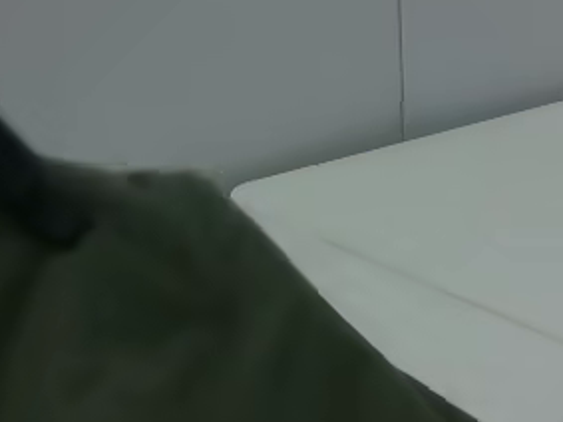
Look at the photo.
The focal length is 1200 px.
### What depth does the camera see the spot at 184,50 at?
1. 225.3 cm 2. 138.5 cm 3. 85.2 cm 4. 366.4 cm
3.

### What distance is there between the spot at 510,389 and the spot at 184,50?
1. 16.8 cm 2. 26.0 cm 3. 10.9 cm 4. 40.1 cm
4.

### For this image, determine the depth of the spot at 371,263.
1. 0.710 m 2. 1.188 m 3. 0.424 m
1.

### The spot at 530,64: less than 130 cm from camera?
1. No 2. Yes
2.

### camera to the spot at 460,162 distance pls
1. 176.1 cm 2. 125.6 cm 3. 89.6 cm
3.

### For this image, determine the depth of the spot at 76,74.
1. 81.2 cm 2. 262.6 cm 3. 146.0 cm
1.

